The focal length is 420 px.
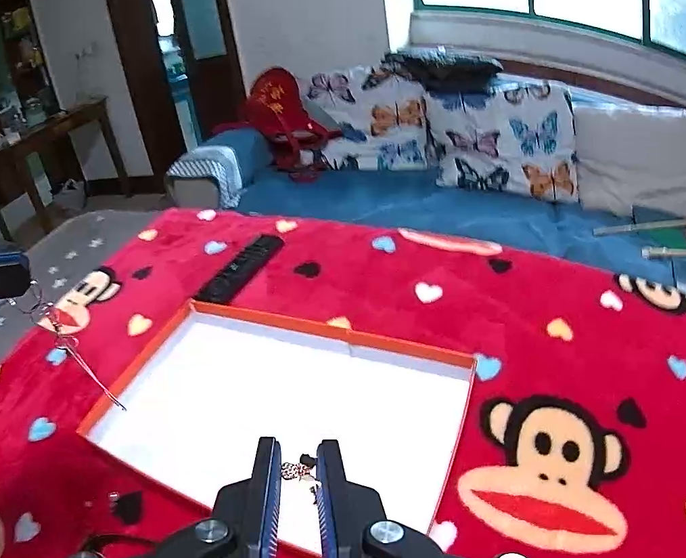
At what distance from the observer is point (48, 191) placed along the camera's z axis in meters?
2.693

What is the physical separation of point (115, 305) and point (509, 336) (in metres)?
0.462

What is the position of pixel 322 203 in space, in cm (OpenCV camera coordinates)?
(-6.6, -25.6, 139.6)

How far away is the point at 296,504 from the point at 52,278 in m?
0.571

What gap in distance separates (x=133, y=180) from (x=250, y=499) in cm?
305.1

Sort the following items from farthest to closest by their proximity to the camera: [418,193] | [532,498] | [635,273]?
[418,193], [635,273], [532,498]

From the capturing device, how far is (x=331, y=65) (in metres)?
1.788

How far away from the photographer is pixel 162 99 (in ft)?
8.029

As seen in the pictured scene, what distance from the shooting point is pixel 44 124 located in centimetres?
204.8

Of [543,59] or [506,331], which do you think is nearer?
[506,331]

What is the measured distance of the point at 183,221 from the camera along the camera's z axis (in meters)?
0.645

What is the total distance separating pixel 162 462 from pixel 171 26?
3.199 m

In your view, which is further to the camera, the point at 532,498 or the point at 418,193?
the point at 418,193

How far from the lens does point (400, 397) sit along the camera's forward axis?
12.97 inches

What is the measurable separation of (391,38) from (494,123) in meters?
0.649

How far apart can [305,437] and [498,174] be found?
4.485ft

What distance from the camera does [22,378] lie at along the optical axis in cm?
37.5

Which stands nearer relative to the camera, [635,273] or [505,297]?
[505,297]

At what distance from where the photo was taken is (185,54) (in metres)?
2.447

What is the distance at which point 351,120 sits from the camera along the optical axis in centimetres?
163.8

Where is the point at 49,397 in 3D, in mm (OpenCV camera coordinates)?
(-313, 118, 351)

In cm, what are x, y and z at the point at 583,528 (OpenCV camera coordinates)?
(17.9, 16.5, 22.0)

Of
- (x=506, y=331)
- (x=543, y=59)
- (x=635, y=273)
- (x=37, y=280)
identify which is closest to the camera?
(x=506, y=331)
